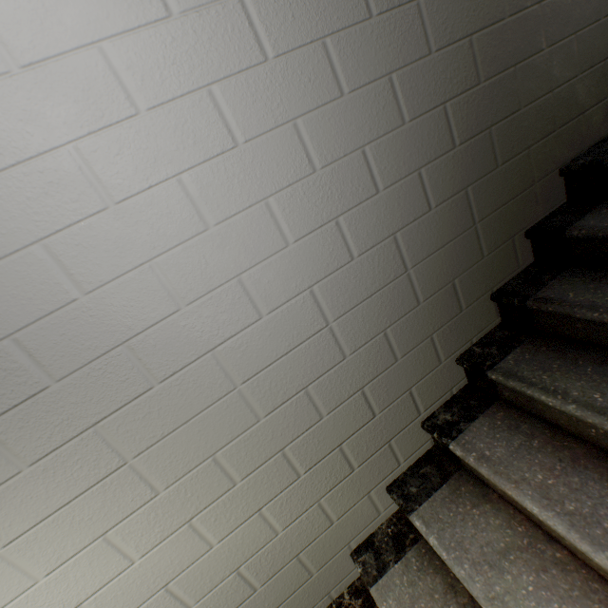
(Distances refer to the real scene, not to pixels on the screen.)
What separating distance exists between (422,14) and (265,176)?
31.7 inches

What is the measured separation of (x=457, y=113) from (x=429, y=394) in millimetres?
1195

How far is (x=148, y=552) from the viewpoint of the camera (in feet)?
3.45

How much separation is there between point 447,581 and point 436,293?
1146 mm

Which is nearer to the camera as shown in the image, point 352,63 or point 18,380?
point 18,380

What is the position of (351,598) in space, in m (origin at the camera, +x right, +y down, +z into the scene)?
(0.23, 1.38, 1.43)

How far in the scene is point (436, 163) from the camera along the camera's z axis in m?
1.19

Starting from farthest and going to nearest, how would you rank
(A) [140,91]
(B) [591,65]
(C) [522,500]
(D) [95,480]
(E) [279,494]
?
(B) [591,65] > (E) [279,494] > (C) [522,500] > (D) [95,480] > (A) [140,91]

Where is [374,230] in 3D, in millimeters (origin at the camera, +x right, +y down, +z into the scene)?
(267, -277, 1146)

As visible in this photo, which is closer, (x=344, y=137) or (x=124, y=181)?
(x=124, y=181)

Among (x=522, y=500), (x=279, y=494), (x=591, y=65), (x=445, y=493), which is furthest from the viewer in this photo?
(x=591, y=65)

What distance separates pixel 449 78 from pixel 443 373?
1219 millimetres

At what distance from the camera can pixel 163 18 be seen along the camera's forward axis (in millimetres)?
786

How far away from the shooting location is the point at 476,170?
4.18 feet

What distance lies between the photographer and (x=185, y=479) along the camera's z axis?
1.05 m

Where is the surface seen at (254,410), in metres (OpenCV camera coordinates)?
(-0.18, 0.39, 1.10)

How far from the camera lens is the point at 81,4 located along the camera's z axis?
2.37 feet

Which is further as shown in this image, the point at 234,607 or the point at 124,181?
the point at 234,607

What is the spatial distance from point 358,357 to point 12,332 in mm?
1084

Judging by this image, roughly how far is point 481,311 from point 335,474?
1.01 metres

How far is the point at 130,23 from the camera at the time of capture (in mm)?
763

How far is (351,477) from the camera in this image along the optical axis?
1.34m

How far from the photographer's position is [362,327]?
1210 mm
